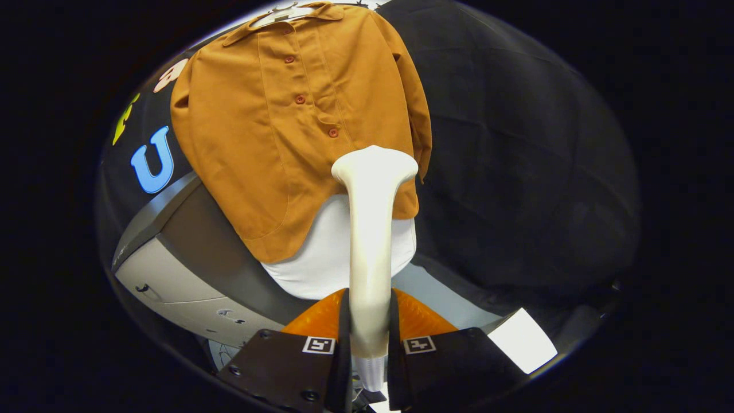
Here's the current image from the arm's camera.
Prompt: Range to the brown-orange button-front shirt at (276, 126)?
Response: 219mm

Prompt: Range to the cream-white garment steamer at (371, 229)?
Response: 135mm

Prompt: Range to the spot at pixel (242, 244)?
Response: 287mm

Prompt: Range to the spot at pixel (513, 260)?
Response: 567mm

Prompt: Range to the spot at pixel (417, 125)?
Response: 344mm

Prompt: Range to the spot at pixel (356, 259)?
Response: 128mm

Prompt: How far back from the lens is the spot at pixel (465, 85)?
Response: 428mm

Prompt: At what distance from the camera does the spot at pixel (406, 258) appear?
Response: 485mm

